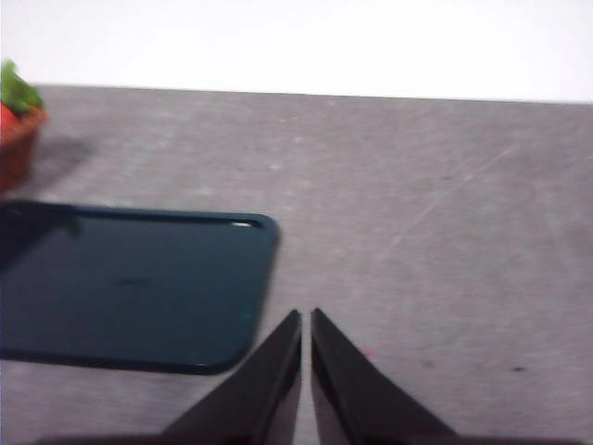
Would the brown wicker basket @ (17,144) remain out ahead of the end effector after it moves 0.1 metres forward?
Yep.

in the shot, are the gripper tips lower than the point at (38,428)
Nope.

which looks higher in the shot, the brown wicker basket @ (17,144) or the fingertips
The brown wicker basket @ (17,144).

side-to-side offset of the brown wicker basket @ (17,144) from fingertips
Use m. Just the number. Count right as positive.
-0.268

